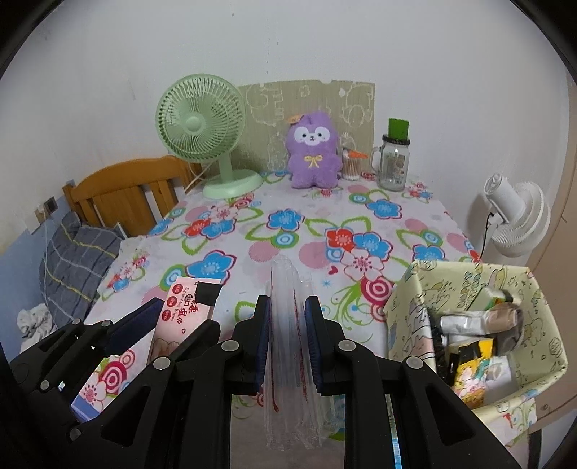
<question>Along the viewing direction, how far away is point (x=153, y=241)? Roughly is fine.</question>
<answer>426 mm</answer>
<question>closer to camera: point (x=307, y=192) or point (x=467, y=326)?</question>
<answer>point (x=467, y=326)</answer>
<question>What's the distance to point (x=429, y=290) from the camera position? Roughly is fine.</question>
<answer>196 mm</answer>
